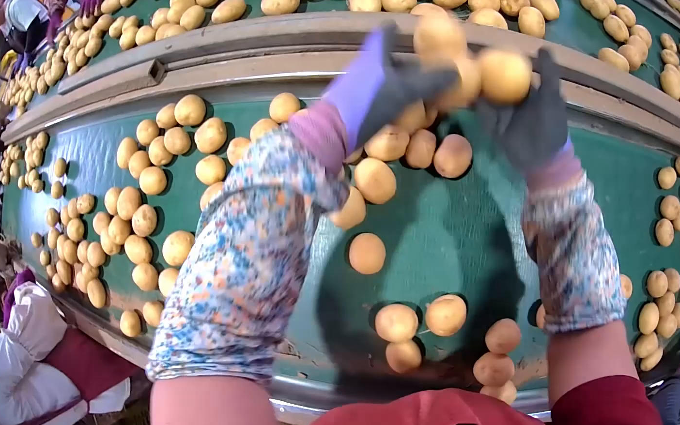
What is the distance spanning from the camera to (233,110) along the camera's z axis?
491mm

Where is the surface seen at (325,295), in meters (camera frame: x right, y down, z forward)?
(-0.023, 0.127, 0.445)

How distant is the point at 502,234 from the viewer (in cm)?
40.0

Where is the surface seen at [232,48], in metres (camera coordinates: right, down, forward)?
(-0.188, -0.278, 0.429)

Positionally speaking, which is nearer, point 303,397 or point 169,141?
point 303,397

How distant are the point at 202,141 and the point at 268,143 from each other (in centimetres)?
33.0

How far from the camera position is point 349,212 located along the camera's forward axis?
0.406 meters

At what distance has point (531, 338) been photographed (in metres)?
0.381

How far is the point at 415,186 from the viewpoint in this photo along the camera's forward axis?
0.430 m

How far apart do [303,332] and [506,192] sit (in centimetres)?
38.6

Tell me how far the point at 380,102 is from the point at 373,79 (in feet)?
0.072

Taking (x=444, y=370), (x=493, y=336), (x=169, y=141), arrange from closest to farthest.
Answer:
(x=493, y=336)
(x=444, y=370)
(x=169, y=141)

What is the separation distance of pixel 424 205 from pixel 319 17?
1.082 ft

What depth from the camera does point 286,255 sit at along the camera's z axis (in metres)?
0.207

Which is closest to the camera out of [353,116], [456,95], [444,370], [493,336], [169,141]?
[353,116]

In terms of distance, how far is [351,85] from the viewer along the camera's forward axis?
20.9 centimetres

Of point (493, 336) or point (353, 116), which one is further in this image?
point (493, 336)

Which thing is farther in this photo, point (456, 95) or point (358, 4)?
point (358, 4)

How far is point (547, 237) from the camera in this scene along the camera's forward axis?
250mm

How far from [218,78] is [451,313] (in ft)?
1.731

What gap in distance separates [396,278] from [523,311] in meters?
0.217

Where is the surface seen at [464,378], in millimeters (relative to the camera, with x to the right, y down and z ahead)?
(195, 269, 393)

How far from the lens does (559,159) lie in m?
0.228
